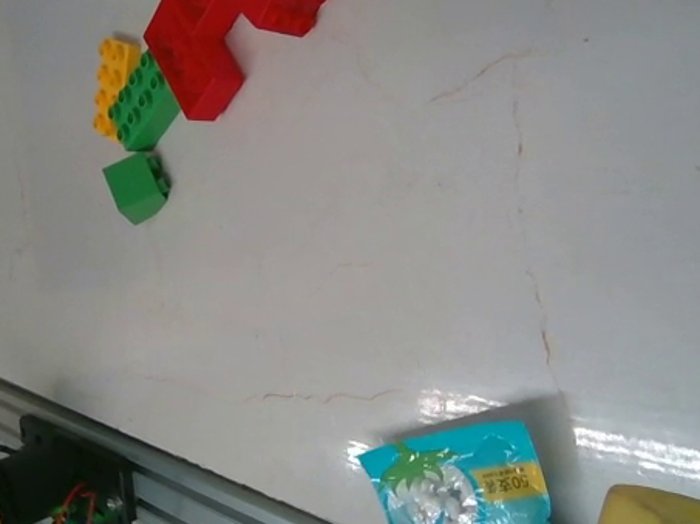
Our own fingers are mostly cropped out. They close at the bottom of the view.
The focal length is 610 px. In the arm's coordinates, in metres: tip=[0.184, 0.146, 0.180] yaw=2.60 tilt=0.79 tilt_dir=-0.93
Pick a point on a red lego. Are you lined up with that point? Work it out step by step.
Red lego: at (201, 70)
Where the gripper would land if it went straight down: (625, 323)
Gap right in the picture ≈ -0.207 m
Gap up in the picture ≈ 0.105 m
Picture right, in the arm's axes = (cos(yaw), sin(yaw)) = (cos(2.60), sin(2.60)) = (-0.857, 0.516)
Picture up, in the arm's axes = (-sin(yaw), cos(yaw)) = (-0.516, -0.857)
Move = gap right * picture right + gap up * picture up = -0.207 * (-0.857, 0.516) + 0.105 * (-0.516, -0.857) = (0.123, -0.197) m
Target = tip + move = (0.184, 0.146) + (0.123, -0.197) = (0.307, -0.051) m
Distance to move = sqrt(0.123^2 + (-0.197)^2) = 0.232 m
Lined up (within 0.02 m)? 0.232 >= 0.02, so no
